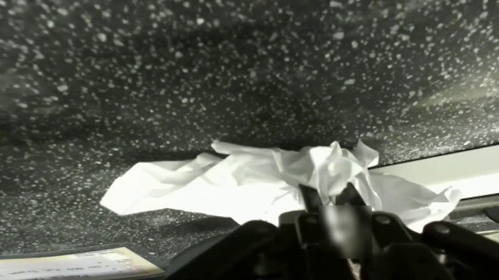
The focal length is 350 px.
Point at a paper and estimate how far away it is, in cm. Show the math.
Position in the image: (240, 187)
Opposite edges: (123, 174), (452, 189)
Span in pixels = √((452 - 123)² + (189 - 174)²) = 329 px
Physical span ≈ 16.8 cm
Distance from the camera = focal length · physical span / span in pixels = 350 · 16.8 / 329 = 17.9 cm
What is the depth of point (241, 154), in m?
0.178
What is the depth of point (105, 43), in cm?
11.5
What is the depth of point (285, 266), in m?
0.122
